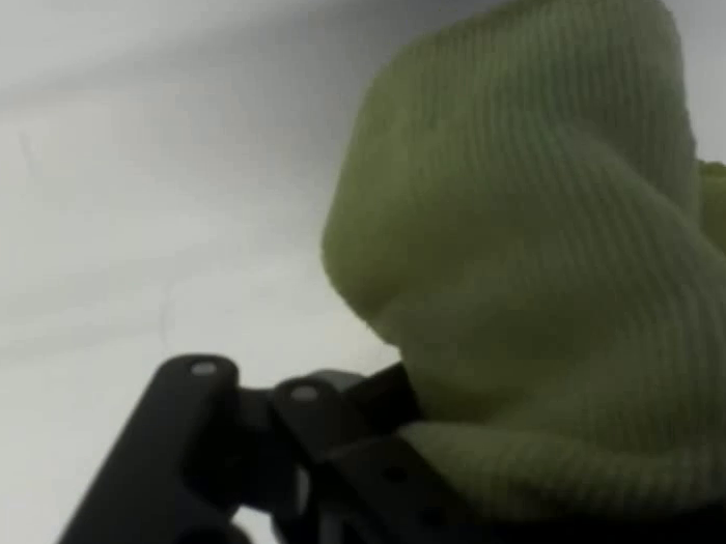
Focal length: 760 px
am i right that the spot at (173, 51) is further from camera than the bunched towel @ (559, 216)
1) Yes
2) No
1
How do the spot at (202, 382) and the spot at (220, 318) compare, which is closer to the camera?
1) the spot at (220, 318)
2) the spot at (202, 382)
2
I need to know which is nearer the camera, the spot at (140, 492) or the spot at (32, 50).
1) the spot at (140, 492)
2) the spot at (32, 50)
1
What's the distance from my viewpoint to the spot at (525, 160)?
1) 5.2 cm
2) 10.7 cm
2
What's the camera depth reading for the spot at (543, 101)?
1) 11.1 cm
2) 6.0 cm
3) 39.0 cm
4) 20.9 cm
1
